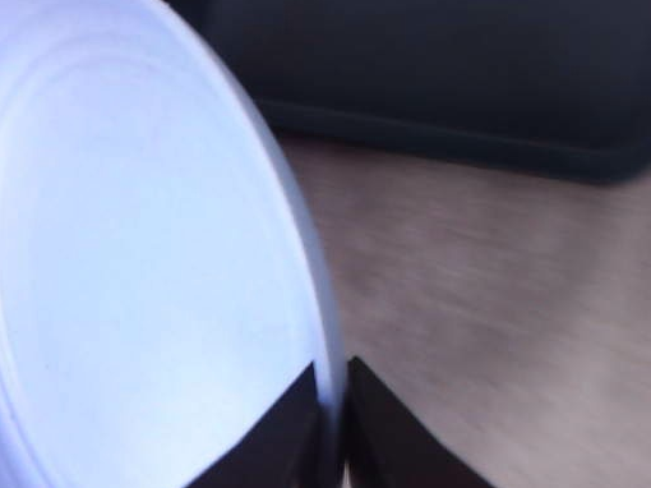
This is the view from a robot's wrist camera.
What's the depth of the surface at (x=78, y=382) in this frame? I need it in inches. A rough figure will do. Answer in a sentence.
In this image, the depth of the surface at (x=78, y=382) is roughly 8 inches.

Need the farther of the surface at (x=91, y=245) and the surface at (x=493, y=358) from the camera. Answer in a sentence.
Of the two, the surface at (x=91, y=245) and the surface at (x=493, y=358), the farther is the surface at (x=493, y=358).

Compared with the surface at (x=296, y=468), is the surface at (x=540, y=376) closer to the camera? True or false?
false

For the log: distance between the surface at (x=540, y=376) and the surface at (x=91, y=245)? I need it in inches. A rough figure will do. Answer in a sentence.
The real-world distance between the surface at (x=540, y=376) and the surface at (x=91, y=245) is approximately 6 inches.

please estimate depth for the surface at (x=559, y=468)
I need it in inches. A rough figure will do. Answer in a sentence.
The z-distance from the camera to the surface at (x=559, y=468) is 8 inches.

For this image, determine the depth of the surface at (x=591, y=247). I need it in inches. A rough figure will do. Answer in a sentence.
The depth of the surface at (x=591, y=247) is 8 inches.

